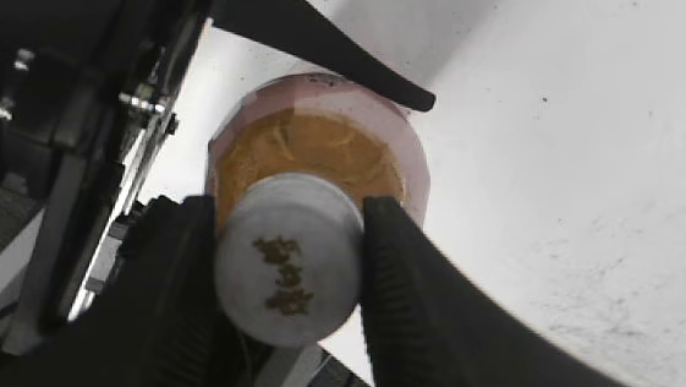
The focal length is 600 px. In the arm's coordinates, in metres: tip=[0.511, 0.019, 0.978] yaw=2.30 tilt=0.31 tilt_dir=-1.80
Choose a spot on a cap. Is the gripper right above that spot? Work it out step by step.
Cap: pixel (289, 256)
Where the gripper would land: (291, 243)
Error right in the picture ≈ 0.001 m
Error up in the picture ≈ 0.001 m
Picture right, in the arm's axes = (cos(yaw), sin(yaw)) = (cos(2.30), sin(2.30)) = (-0.666, 0.746)
Picture up, in the arm's axes = (-sin(yaw), cos(yaw)) = (-0.746, -0.666)
Move = error right × picture right + error up × picture up = 0.001 × (-0.666, 0.746) + 0.001 × (-0.746, -0.666) = (-0.001, 0.000) m
Target = tip + move = (0.511, 0.019) + (-0.001, 0.000) = (0.510, 0.019) m
Distance to move = √((-0.001)² + 0.000²) = 0.001 m
Lined up (within 0.02 m)? 0.001 < 0.02, so yes
